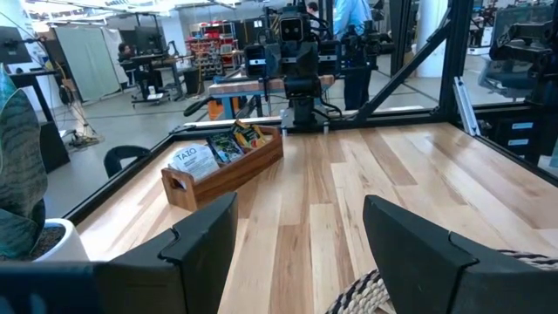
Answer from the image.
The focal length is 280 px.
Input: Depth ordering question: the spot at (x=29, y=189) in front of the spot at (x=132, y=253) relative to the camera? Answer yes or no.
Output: No.
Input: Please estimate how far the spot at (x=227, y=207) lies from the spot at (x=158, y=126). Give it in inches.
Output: 149 inches.
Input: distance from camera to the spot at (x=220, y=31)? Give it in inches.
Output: 169 inches.
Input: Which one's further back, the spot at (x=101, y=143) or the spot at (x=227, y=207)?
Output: The spot at (x=101, y=143).
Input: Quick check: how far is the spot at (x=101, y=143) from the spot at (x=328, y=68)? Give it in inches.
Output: 158 inches.
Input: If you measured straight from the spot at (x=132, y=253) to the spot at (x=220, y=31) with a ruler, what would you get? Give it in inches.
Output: 187 inches.
